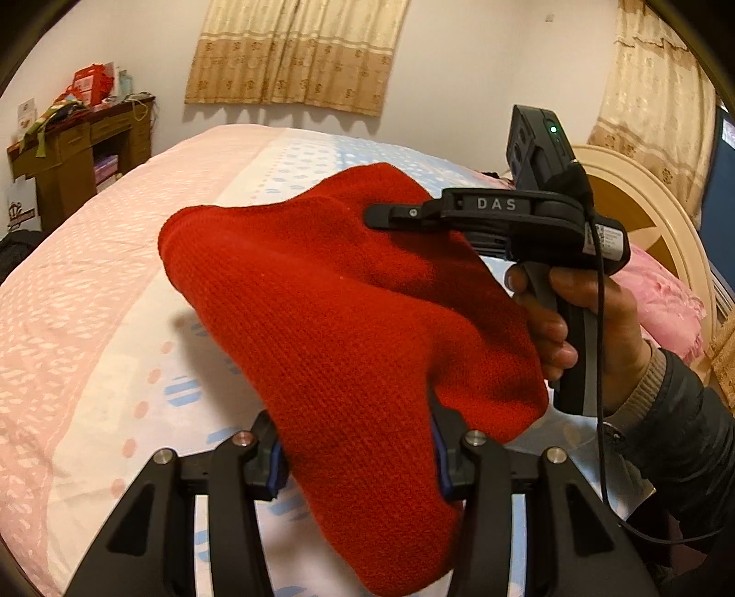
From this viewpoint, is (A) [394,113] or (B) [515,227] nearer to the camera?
(B) [515,227]

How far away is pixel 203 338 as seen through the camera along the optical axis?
8.24 inches

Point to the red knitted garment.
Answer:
(349,312)

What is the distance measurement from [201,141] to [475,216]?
3.218ft

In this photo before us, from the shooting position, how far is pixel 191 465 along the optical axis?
6.5 centimetres

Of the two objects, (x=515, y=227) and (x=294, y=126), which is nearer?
(x=515, y=227)

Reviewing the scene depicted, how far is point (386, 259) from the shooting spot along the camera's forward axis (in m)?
0.143

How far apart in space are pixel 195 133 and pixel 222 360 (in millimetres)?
2303

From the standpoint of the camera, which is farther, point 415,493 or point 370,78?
point 370,78

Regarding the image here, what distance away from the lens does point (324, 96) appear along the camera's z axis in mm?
1521

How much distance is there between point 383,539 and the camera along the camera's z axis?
6.4cm

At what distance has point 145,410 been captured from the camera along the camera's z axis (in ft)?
0.484

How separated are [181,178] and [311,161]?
0.348 m

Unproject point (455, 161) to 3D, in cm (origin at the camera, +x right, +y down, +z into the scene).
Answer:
(78.5, -125.8, 197.0)

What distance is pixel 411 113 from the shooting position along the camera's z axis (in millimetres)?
1691

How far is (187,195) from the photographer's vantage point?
0.391m

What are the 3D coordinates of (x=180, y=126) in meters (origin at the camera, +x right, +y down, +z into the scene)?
(-1.391, -1.465, 1.481)

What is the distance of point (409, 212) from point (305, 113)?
210.7cm
